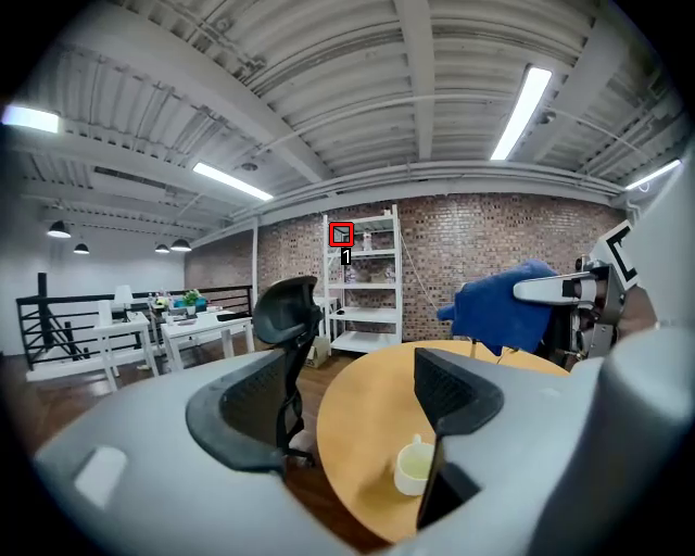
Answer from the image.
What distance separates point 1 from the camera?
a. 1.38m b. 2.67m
b. 2.67m
